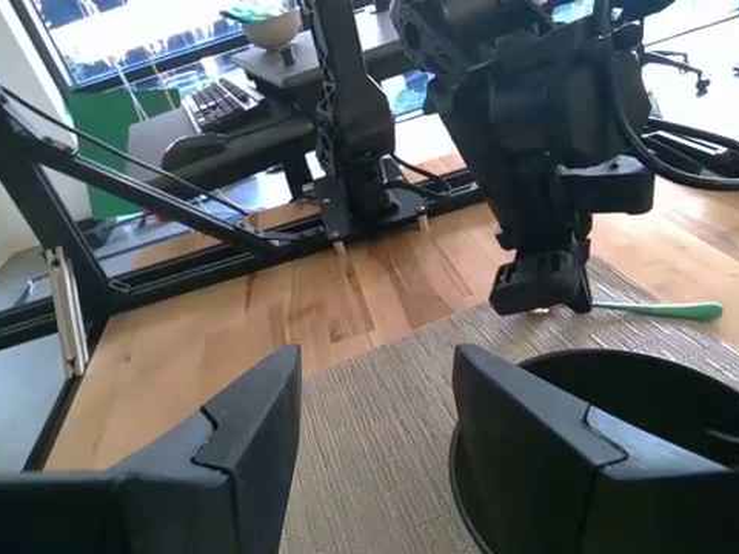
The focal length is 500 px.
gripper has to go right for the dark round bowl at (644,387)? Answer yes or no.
yes
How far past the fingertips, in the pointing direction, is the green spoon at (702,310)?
250 mm
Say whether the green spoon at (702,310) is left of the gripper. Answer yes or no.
no
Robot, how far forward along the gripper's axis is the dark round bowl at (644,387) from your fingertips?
141 mm
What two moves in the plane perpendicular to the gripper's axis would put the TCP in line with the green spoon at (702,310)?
268 mm to the right, 100 mm down
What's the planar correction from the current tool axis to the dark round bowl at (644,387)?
159 mm to the right, 98 mm down
